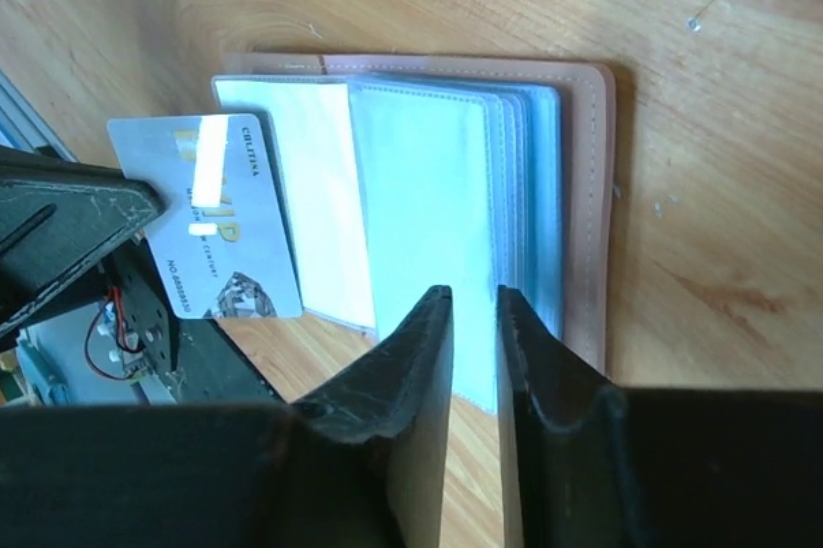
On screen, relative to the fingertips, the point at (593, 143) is higher.
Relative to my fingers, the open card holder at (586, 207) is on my right.
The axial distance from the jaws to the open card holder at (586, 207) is 13 millimeters.
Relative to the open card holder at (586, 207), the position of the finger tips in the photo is lower.
